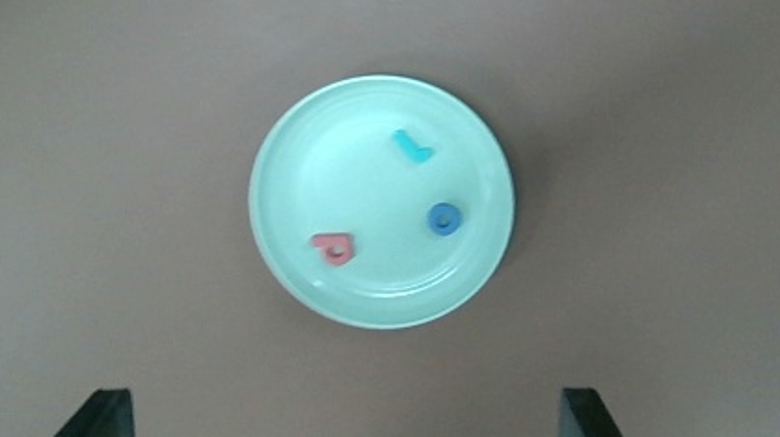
### you're the gripper. is the green plate near (382,185) less than 22 cm from your fingertips? Write 1 for yes and 0 for no.
0

